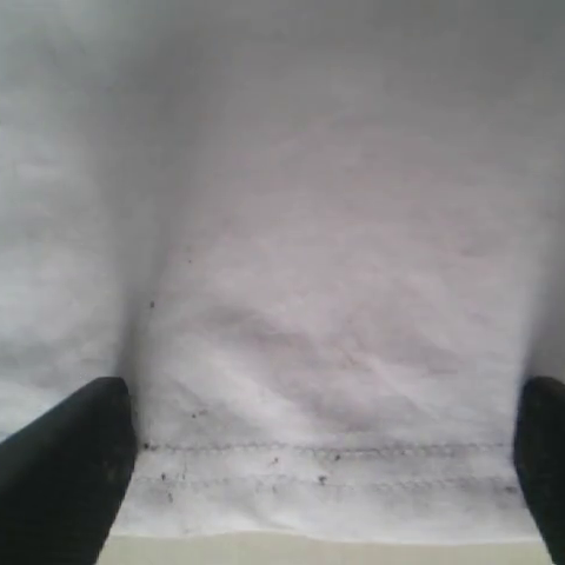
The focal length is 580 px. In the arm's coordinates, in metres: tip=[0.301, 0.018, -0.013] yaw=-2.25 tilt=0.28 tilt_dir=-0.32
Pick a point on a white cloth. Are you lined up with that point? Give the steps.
White cloth: at (334, 205)
Spot straight below the gripper: (321, 413)
Gap right in the image ≈ 0.002 m
Gap up in the image ≈ 0.042 m
Image right, in the arm's axes = (cos(yaw), sin(yaw)) = (cos(-2.25), sin(-2.25)) = (-0.628, -0.778)
Image up, in the arm's axes = (-sin(yaw), cos(yaw)) = (0.778, -0.628)
Move = gap right × image right + gap up × image up = 0.002 × (-0.628, -0.778) + 0.042 × (0.778, -0.628) = (0.031, -0.028) m
Target = tip + move = (0.301, 0.018) + (0.031, -0.028) = (0.332, -0.010) m
Distance to move = √(0.031² + (-0.028)²) = 0.042 m
Lined up (within 0.02 m)? 0.042 ≥ 0.02, so no
